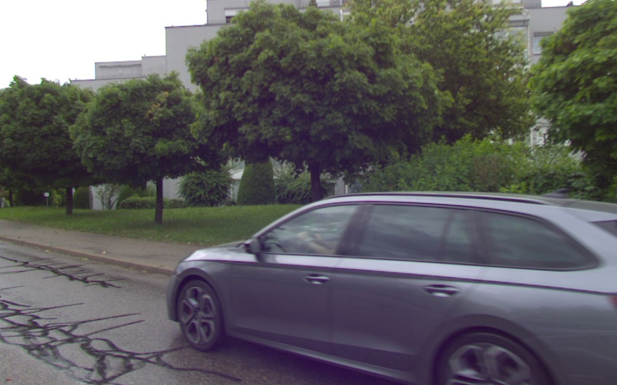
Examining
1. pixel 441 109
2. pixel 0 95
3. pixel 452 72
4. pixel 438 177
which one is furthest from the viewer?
pixel 0 95

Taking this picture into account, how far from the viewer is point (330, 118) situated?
906 centimetres

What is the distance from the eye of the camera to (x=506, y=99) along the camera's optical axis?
12.5m

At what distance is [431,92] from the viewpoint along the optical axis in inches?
407

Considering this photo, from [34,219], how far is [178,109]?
39.4ft

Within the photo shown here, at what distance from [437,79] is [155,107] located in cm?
794

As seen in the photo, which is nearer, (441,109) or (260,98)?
(260,98)

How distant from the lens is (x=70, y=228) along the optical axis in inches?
665

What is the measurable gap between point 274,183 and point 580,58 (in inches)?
691

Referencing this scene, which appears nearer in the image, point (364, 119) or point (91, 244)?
point (364, 119)

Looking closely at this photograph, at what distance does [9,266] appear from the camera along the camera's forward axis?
32.5 ft

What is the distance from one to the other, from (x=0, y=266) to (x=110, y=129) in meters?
5.11

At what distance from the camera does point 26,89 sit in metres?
18.2

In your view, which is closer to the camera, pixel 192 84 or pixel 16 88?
pixel 192 84

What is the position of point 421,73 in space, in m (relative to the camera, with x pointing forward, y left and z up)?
(10.04, -2.27, 2.34)

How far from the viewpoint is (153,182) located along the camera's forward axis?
1536 centimetres

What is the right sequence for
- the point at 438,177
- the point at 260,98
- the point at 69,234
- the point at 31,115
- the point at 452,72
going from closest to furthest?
the point at 438,177 < the point at 260,98 < the point at 452,72 < the point at 69,234 < the point at 31,115

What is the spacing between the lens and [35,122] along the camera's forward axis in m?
18.0

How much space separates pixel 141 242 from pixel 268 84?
6.27 m

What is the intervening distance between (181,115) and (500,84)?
851 centimetres

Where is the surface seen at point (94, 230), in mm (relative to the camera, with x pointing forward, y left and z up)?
(15873, 6959, -1186)

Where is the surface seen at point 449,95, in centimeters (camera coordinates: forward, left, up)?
(1120, -314, 212)

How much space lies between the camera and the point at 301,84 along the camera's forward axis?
931 cm
